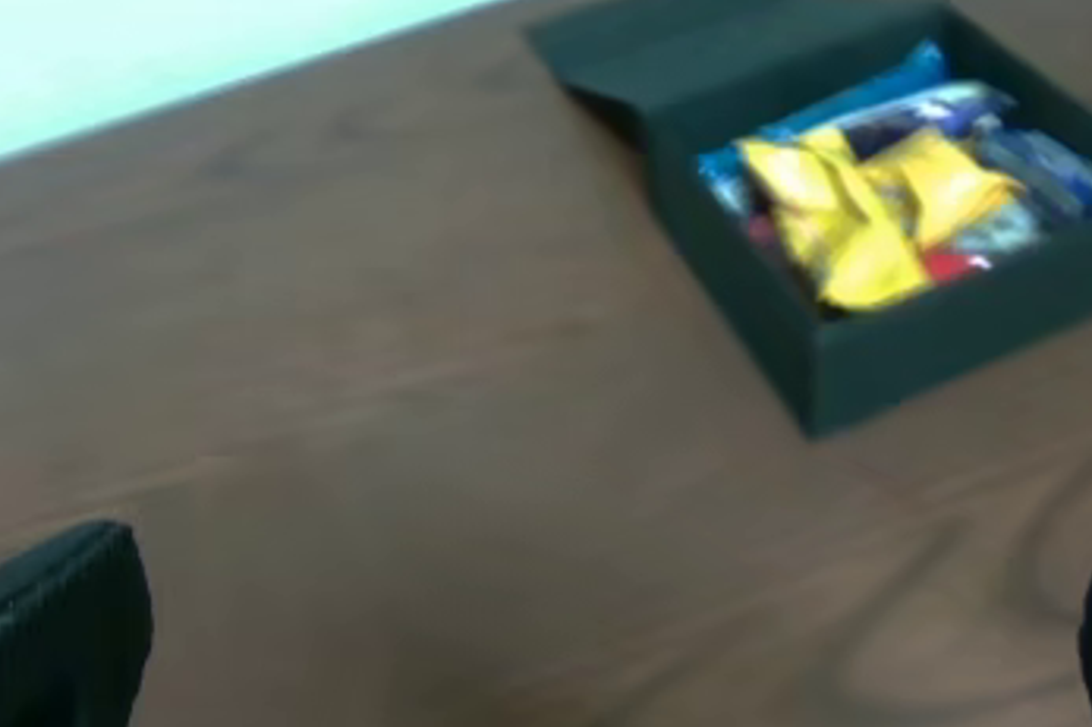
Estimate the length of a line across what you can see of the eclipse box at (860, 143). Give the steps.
True size ~ 21.3 cm
Endpoints: (690, 263), (1002, 44)
Size in the image = sqrt((1002 - 690)**2 + (263 - 44)**2) = 381 px
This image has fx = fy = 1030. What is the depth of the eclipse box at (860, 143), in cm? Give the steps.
Depth = focal length * true size / size in the image = 1030 * 21.3 / 381 = 57.6 cm
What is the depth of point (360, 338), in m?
0.567
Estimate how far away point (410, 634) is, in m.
0.437
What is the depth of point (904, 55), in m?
0.600
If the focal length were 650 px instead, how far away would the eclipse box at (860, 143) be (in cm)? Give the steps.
Depth = focal length * true size / size in the image = 650 * 21.3 / 381 = 36.3 cm
